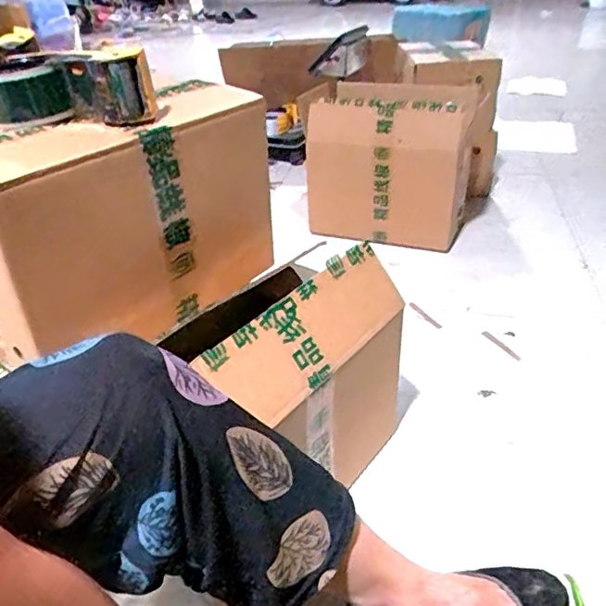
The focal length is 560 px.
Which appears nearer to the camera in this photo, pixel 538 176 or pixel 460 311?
pixel 460 311

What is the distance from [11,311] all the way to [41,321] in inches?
1.06

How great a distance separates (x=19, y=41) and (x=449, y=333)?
0.819 m

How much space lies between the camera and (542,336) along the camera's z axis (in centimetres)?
101.7

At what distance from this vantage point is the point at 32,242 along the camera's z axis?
505 mm

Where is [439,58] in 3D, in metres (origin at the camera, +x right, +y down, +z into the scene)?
(0.400, -0.715, 1.634)

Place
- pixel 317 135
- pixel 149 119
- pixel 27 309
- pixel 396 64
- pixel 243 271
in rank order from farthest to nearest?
pixel 396 64 → pixel 317 135 → pixel 243 271 → pixel 149 119 → pixel 27 309

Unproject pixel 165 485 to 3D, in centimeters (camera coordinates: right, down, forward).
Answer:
(-8.5, 11.2, 34.4)

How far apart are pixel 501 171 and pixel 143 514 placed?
1.837 m

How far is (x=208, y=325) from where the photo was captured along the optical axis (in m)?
0.699

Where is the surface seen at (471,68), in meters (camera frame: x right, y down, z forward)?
(0.427, -0.596, 1.416)

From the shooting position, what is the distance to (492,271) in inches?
52.57

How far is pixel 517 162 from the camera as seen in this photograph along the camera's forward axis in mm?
1951

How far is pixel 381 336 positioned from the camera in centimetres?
76.8

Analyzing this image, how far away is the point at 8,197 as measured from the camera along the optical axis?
1.534 feet

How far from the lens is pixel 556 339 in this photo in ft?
3.309

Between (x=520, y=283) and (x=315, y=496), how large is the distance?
3.180 feet

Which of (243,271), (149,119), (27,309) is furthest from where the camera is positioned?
(243,271)

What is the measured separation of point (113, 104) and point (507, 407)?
0.726 meters

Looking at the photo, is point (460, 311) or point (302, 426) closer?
point (302, 426)

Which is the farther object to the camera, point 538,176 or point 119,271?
point 538,176

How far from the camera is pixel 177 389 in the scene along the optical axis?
0.356 meters

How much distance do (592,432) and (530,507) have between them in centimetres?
16.9
